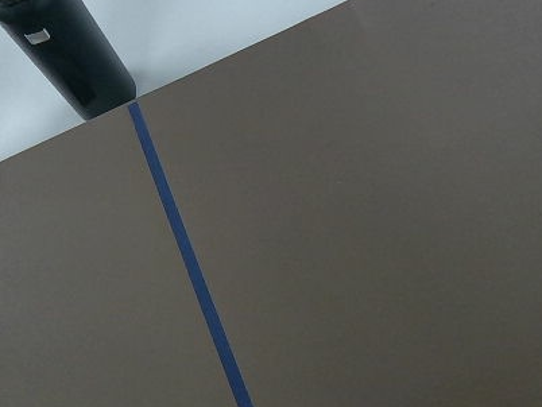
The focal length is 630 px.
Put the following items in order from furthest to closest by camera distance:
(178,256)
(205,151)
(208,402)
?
(205,151) > (178,256) > (208,402)

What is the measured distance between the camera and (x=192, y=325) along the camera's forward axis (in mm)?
462

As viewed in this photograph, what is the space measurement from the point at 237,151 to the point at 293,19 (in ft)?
0.730

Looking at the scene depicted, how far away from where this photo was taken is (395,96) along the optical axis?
1.668ft

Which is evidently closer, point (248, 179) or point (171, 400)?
point (171, 400)

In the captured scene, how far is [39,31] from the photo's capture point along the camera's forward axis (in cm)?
52.5

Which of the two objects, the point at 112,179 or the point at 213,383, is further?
the point at 112,179

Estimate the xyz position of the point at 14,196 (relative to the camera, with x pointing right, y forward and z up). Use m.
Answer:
(-0.221, 0.531, 0.006)

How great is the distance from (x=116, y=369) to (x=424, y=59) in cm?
34.3

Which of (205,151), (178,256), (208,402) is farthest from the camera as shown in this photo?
(205,151)

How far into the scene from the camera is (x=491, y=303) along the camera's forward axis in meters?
0.435

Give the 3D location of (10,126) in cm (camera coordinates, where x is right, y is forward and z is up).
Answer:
(-28.2, 66.6, 8.4)

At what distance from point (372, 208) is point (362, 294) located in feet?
0.220

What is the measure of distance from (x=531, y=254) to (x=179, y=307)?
254mm

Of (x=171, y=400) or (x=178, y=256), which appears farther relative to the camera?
(x=178, y=256)

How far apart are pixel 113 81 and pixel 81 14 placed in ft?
0.264

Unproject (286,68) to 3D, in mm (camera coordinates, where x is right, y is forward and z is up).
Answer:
(13, 535, 115)

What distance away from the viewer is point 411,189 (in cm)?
47.6

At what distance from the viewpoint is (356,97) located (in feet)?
1.685

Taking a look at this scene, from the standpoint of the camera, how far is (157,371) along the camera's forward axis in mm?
453

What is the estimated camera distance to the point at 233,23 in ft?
2.223

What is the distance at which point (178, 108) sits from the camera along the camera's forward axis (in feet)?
1.763

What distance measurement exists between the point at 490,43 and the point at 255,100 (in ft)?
0.630
